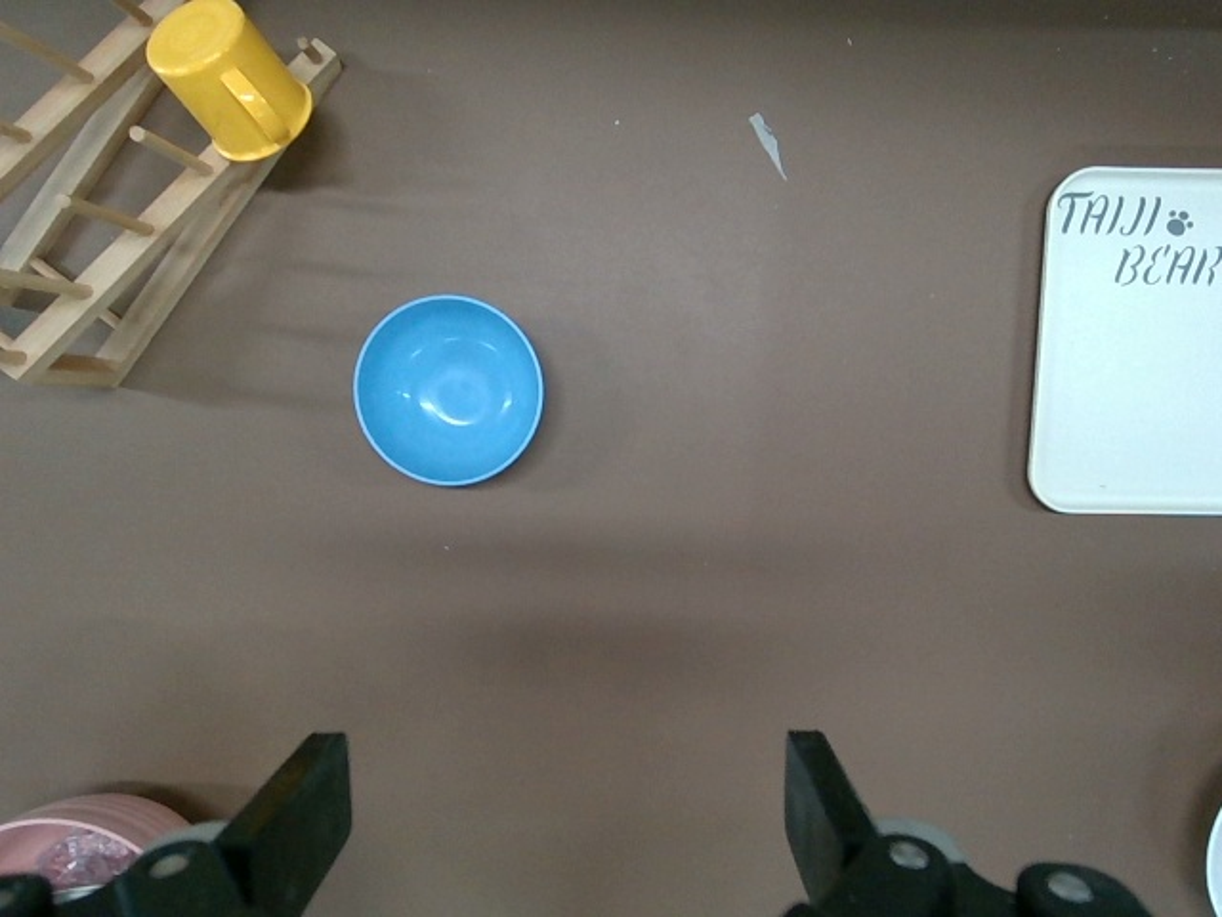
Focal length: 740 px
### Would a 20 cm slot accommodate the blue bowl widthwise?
Yes.

